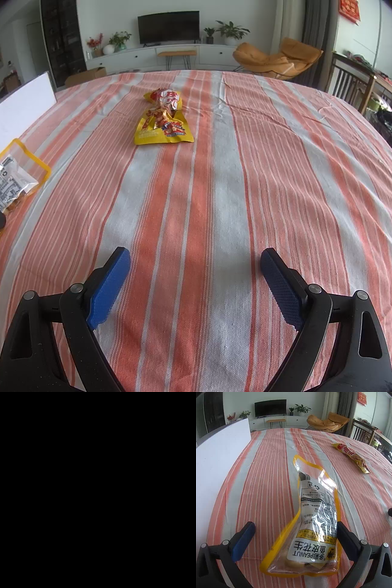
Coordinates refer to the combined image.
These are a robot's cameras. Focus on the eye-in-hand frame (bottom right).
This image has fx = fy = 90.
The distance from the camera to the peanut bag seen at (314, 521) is 3.1 inches.
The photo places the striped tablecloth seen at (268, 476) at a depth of 6.4 inches.
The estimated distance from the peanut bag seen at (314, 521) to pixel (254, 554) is 3.1 inches.
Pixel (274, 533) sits 4.0 inches from the camera.
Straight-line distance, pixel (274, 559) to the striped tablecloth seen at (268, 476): 5.3 inches.
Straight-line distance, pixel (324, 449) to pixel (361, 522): 8.9 inches.
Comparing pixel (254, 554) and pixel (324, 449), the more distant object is pixel (324, 449).
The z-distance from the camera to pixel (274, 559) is 2.4 inches.
